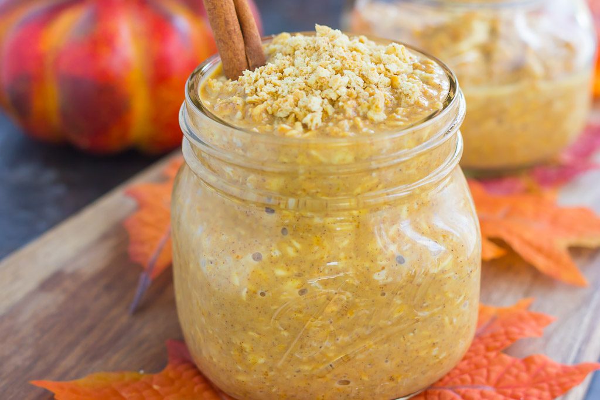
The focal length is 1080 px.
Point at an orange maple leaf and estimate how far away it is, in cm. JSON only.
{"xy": [151, 228], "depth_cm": 38.7}
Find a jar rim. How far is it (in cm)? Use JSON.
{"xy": [323, 140], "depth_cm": 26.6}
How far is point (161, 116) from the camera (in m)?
0.456
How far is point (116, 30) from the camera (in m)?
0.436
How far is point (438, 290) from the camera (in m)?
0.290
